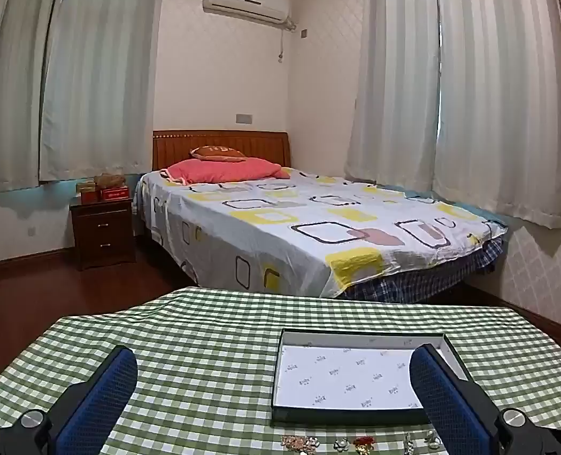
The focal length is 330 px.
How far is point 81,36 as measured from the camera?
184.2 cm

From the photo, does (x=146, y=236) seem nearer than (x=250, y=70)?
Yes

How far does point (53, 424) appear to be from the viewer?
0.06 meters

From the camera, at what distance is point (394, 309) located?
781 millimetres

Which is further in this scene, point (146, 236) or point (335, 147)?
point (335, 147)

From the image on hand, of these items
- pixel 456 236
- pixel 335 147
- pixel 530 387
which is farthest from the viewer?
pixel 335 147

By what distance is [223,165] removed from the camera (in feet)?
8.01

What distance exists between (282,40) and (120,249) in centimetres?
252.5

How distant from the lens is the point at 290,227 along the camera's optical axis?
114.5 cm

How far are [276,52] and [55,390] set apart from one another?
3.34 m

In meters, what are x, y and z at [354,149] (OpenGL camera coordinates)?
(0.578, 0.613, -2.490)

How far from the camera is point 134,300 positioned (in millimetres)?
1723

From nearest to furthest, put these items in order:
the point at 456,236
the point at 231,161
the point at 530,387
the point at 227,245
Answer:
1. the point at 530,387
2. the point at 227,245
3. the point at 456,236
4. the point at 231,161

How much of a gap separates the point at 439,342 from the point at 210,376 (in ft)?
1.46

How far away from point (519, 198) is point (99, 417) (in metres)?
2.06

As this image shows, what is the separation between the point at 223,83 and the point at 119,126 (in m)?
1.05

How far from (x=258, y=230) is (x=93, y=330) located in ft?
2.12

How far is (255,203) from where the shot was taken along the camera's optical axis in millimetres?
1544

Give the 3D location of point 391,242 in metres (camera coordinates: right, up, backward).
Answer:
(0.385, -0.048, -1.099)

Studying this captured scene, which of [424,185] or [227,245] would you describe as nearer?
[227,245]

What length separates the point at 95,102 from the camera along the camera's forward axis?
208.4cm

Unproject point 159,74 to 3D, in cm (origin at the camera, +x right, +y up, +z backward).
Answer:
(-99.4, 130.1, -242.3)

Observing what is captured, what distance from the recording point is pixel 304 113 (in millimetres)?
3059
